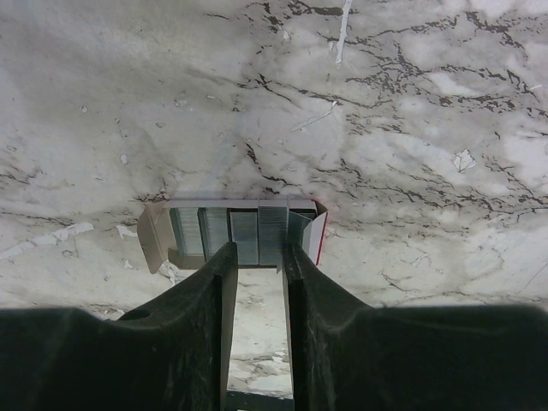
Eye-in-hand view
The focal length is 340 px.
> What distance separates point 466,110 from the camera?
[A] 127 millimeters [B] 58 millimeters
A
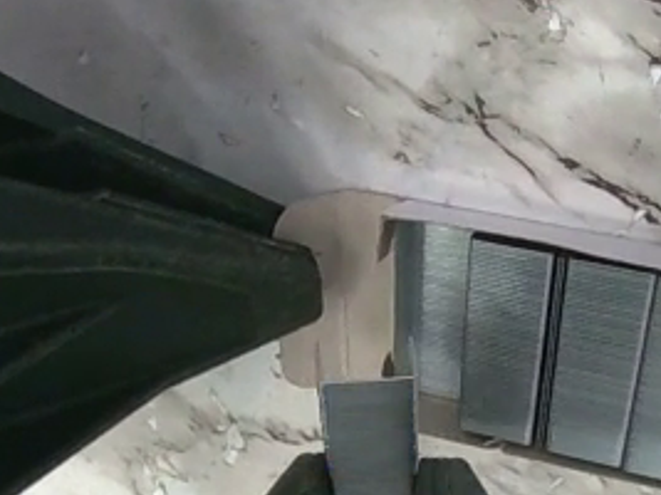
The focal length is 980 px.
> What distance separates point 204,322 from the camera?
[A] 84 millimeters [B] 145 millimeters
B
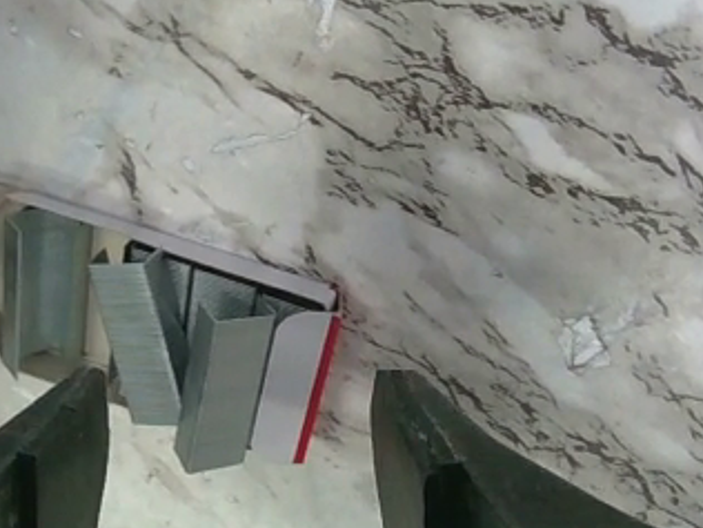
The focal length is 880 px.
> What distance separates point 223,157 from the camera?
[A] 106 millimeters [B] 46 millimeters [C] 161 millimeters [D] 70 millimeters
C
